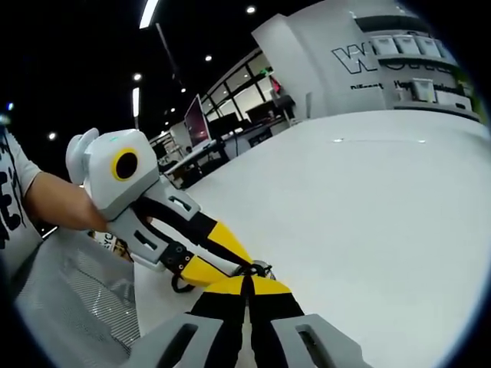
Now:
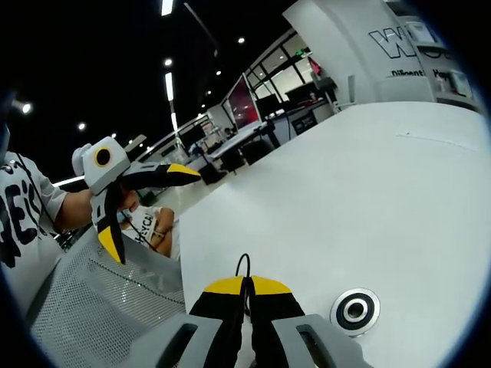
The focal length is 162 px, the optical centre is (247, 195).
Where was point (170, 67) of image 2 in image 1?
[139, 81]
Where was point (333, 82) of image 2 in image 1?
[291, 99]
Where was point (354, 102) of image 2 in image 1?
[310, 117]
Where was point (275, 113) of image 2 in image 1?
[234, 131]
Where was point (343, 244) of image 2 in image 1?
[253, 232]
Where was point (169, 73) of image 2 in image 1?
[137, 89]
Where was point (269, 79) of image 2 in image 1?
[232, 97]
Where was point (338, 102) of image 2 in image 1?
[296, 118]
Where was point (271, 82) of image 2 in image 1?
[234, 100]
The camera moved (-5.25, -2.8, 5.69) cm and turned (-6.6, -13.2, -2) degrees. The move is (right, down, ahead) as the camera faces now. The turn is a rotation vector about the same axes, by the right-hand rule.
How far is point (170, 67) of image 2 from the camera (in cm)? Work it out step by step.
Match in image 1: (139, 81)
Lens distortion: too large to triangulate
Depth: about 191.9 cm
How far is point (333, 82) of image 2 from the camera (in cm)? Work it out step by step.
Match in image 1: (291, 99)
Lens distortion: too large to triangulate
Depth: about 159.0 cm
